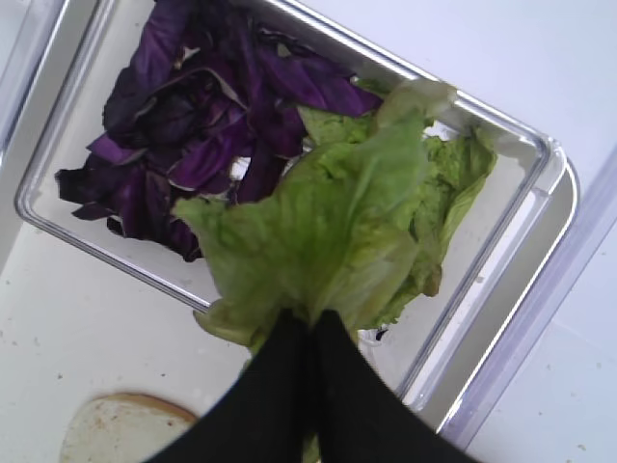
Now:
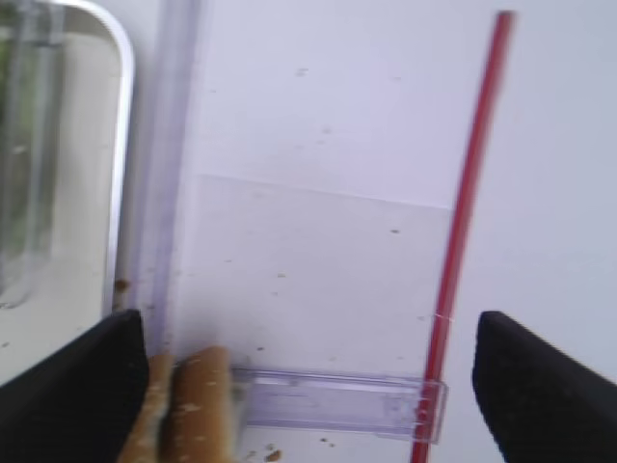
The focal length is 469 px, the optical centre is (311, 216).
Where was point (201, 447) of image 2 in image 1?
out of view
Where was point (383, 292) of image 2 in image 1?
out of view
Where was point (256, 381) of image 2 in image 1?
out of view
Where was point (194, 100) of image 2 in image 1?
[585, 256]
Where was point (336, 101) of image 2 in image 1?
out of view
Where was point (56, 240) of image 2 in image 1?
[391, 328]
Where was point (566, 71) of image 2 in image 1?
out of view
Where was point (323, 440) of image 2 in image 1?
out of view
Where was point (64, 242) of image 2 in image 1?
[397, 332]
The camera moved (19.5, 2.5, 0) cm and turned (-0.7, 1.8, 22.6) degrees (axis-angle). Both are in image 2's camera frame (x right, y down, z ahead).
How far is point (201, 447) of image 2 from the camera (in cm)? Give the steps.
Same point in image 1: out of view, so can't triangulate
Depth by eye ≈ 19.8 cm
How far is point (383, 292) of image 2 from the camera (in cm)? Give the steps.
Same point in image 1: out of view, so can't triangulate
Depth by eye ≈ 27.4 cm
